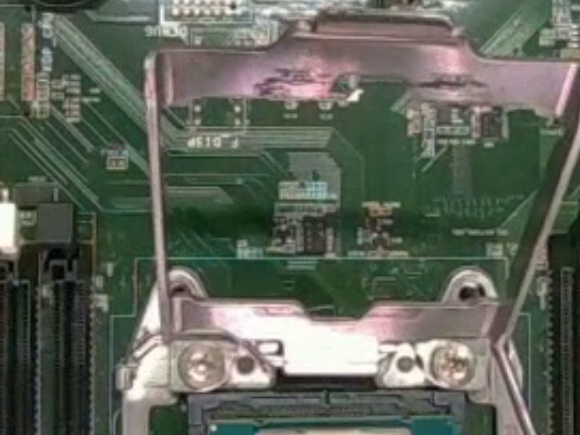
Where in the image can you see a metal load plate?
[373,71]

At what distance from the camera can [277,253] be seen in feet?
0.533

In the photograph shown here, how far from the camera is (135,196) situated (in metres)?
0.161

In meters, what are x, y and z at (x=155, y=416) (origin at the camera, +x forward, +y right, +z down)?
(0.158, -0.025, 0.037)

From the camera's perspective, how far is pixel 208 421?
155 mm

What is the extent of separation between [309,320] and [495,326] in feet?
0.117

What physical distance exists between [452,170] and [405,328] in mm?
32

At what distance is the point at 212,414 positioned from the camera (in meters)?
0.155

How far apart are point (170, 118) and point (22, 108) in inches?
1.10

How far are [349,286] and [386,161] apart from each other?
0.98 inches

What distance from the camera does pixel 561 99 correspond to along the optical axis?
119 mm

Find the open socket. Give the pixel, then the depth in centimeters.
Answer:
(270, 406), 15.6 centimeters

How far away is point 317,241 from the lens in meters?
0.163

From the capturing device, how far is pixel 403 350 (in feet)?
0.520

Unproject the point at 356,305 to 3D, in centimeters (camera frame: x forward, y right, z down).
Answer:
(16.3, 1.3, 1.7)

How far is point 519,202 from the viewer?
166 mm
